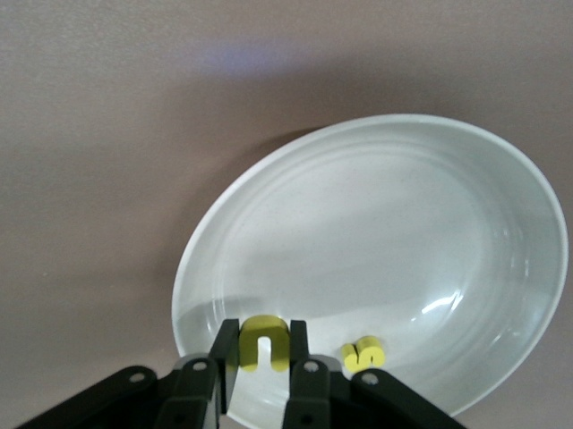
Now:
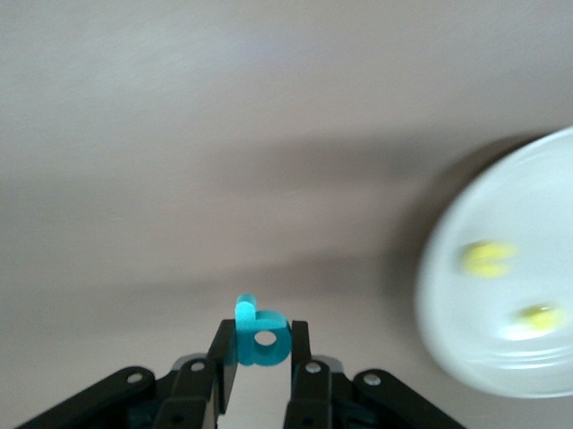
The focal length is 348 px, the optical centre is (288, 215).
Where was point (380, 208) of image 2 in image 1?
[113, 254]
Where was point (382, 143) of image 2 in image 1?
[86, 172]
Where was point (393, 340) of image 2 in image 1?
hidden
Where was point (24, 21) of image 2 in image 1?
out of view
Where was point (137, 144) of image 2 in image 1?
out of view
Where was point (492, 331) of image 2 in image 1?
hidden
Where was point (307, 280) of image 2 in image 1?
[50, 345]
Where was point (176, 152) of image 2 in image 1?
out of view
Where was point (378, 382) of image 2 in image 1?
on the gripper
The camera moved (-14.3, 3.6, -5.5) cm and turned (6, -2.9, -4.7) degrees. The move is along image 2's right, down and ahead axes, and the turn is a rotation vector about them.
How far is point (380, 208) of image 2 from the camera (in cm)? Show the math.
Same point in image 1: (113, 254)
Lens distortion: small
With the camera's turn undone = (113, 254) rotated by (-6, 2.9, 4.7) degrees = (128, 276)
Parallax in x = 128 - 380 = -252 px
Pixels from centre = 128 - 288 = -160 px
Depth = (focal length * move right - pixels from centre * move ahead) / parallax = (348 * (-14.3) - (-160) * (-5.5)) / (-252) = (-4976.4 - 880) / (-252) = -5856.4 / (-252) = 23.2 cm
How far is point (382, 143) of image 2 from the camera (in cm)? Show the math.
Same point in image 1: (86, 172)
Lens distortion: small
With the camera's turn undone = (86, 172) rotated by (-6, 2.9, 4.7) degrees = (113, 194)
Parallax in x = 113 - 382 = -269 px
Pixels from centre = 113 - 288 = -175 px
Depth = (focal length * move right - pixels from centre * move ahead) / parallax = (348 * (-14.3) - (-175) * (-5.5)) / (-269) = (-4976.4 - 962.5) / (-269) = -5938.9 / (-269) = 22.1 cm
